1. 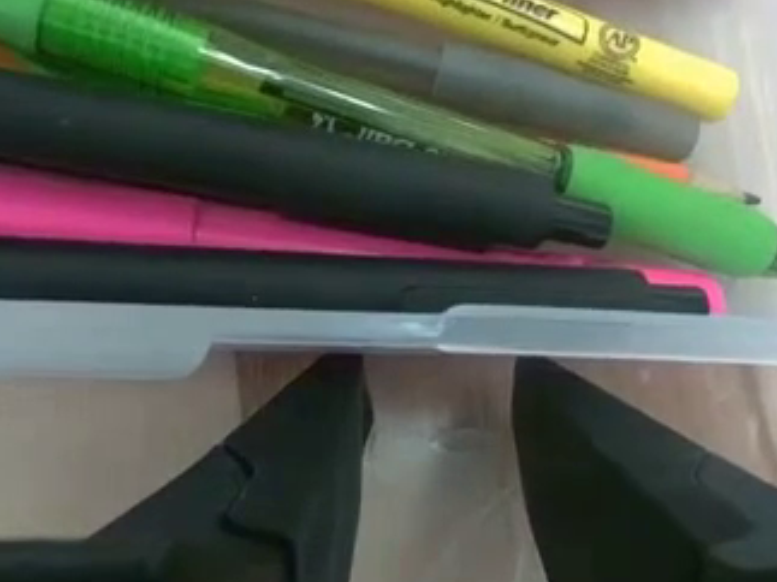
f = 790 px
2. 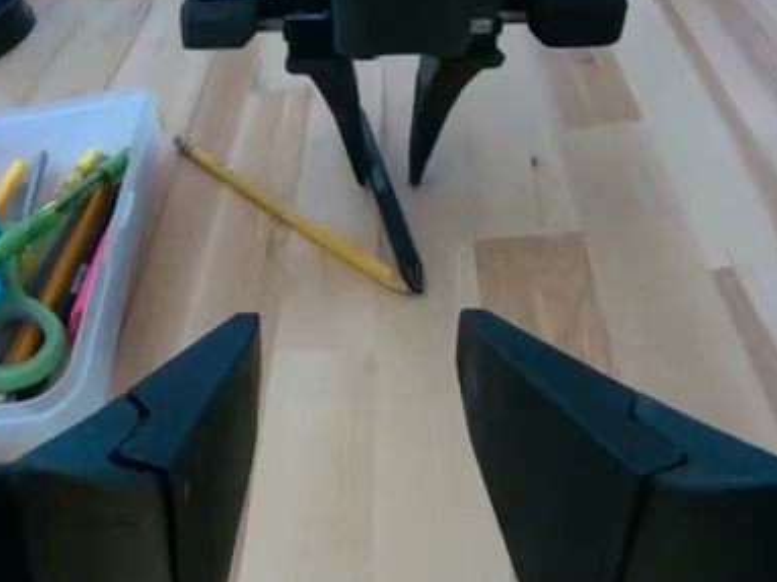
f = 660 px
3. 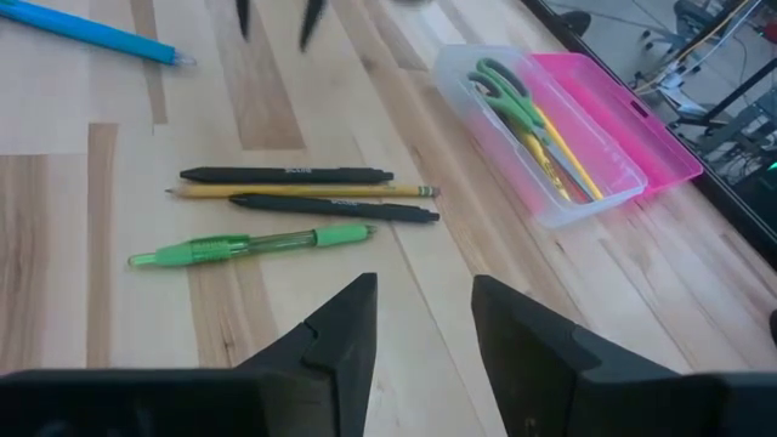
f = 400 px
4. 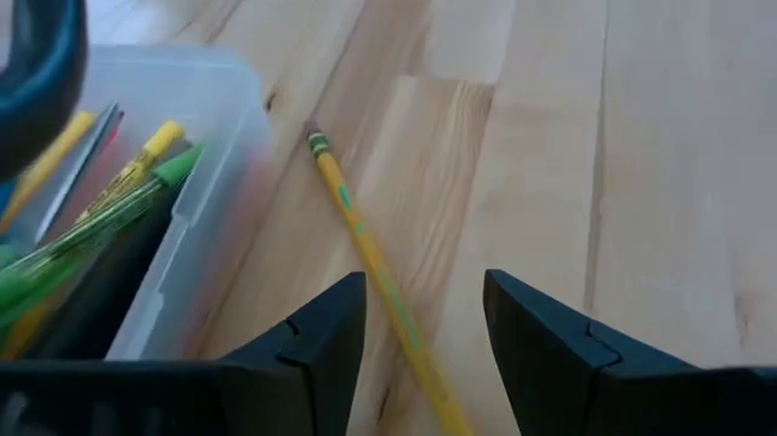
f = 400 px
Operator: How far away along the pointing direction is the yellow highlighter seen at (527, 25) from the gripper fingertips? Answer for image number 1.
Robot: About 2.8 centimetres
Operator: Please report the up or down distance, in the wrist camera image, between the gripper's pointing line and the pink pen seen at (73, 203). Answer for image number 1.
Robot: Up by 2.6 centimetres
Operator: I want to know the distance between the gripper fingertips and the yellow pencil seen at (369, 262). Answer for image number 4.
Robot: About 3.8 centimetres
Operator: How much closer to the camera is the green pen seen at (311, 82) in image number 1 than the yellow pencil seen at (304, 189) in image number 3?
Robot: 16.1 centimetres
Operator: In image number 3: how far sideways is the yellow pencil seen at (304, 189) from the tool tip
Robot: Left by 6.8 centimetres
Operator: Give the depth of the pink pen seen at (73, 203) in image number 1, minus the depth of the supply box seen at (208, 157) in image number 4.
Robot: -3.5 centimetres
